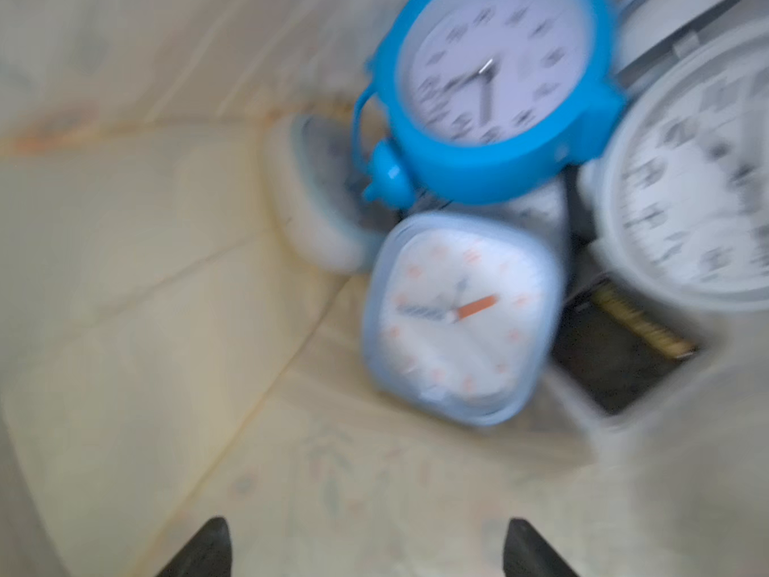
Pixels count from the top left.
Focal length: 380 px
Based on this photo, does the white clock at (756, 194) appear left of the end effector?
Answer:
no
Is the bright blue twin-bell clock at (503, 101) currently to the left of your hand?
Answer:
no
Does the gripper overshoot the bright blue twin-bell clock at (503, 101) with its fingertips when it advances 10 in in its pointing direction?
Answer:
yes
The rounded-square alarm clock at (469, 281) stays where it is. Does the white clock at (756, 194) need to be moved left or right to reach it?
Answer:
left
